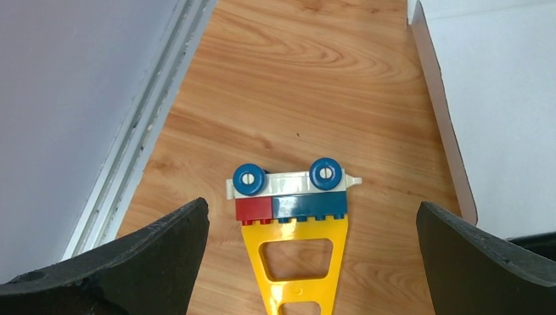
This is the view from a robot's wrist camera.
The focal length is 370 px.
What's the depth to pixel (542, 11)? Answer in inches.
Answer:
About 12.4 in
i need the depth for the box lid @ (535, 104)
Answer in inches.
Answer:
About 11.3 in
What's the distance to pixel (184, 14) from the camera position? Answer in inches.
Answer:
About 18.8 in
